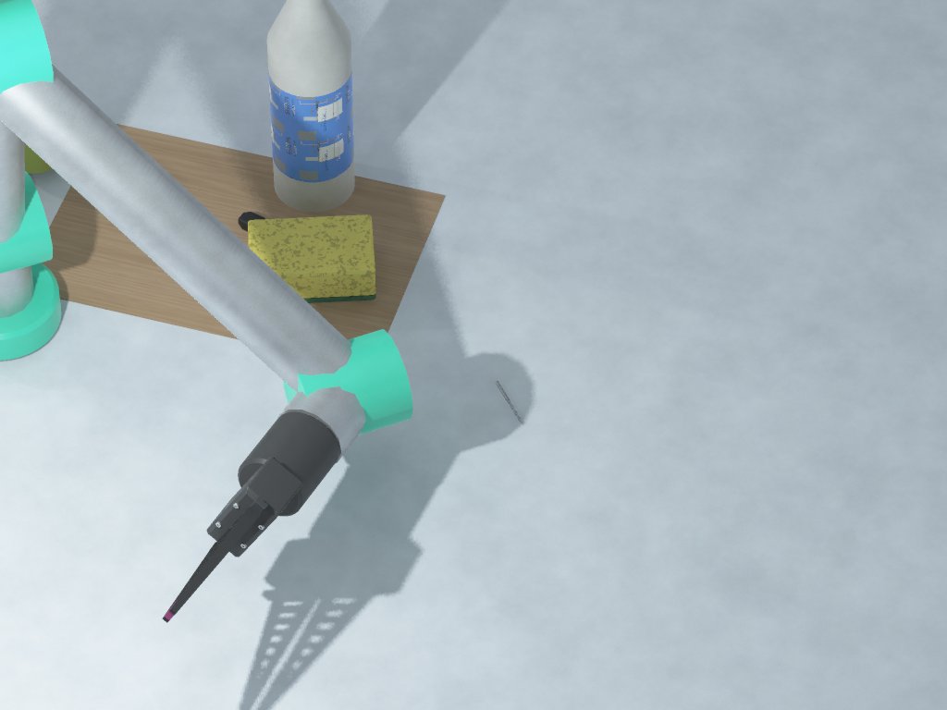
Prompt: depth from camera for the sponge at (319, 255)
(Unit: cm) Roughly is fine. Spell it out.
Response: Three hundred twenty-seven centimetres.

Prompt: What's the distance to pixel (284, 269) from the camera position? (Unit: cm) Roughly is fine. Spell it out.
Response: Three hundred twenty-six centimetres.

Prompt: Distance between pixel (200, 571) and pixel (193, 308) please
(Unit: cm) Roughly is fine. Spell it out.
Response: Forty-four centimetres.

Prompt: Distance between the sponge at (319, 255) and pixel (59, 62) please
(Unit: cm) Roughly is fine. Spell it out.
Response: Thirty-nine centimetres.

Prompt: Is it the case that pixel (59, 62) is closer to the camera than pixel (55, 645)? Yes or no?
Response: No.

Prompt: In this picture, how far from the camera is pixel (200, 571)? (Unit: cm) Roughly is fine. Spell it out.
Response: Two hundred eighty-nine centimetres.

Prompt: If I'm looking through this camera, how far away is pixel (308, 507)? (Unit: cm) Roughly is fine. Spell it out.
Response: Three hundred thirteen centimetres.

